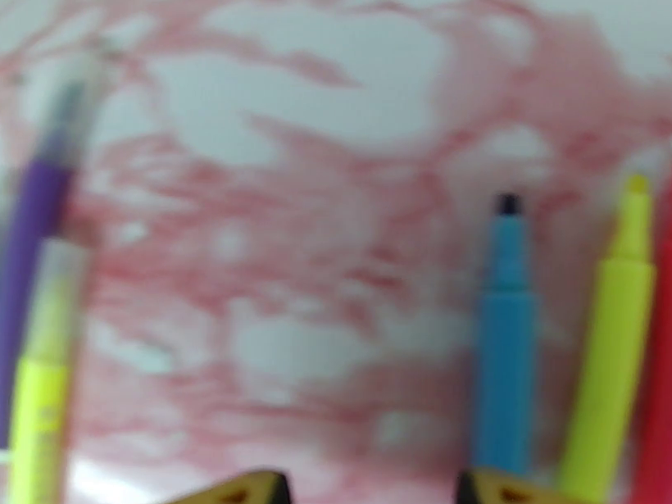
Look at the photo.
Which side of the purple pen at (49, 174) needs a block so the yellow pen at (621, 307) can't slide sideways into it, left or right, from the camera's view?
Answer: right
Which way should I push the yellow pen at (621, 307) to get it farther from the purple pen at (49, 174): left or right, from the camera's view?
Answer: right
